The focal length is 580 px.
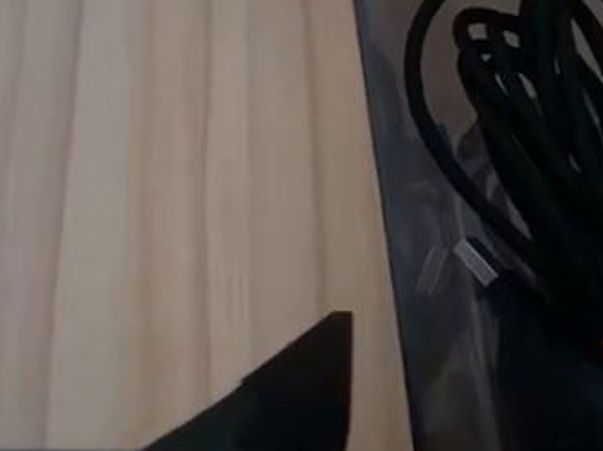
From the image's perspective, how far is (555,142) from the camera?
0.111 metres

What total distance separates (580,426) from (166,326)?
0.452 feet

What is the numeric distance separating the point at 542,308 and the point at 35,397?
15.6 cm

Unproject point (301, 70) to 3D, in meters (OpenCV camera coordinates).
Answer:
(0.001, -0.051, 0.197)

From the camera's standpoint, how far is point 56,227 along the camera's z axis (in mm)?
210

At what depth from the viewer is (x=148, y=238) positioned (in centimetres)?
19.6

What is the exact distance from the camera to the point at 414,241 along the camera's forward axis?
16.5cm

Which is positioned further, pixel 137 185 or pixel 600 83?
pixel 137 185

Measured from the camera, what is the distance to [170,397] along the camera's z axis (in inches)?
6.93

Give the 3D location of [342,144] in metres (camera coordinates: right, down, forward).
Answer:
(0.013, -0.025, 0.183)

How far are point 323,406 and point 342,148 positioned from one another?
11.9 cm

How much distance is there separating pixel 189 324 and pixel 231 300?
15mm

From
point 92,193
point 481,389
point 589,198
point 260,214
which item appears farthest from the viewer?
point 92,193

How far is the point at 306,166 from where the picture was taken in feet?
0.607

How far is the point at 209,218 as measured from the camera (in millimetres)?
191

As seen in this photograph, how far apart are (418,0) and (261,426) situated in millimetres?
163

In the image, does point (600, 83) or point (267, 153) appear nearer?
point (600, 83)

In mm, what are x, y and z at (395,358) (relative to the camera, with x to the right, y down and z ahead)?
(26, 36, 157)

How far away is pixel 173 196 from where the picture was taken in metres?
0.198

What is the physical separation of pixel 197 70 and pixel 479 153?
0.105 metres

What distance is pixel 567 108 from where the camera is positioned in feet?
0.364

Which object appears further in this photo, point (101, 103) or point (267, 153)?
point (101, 103)

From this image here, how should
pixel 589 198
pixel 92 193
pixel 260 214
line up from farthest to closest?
pixel 92 193 > pixel 260 214 > pixel 589 198
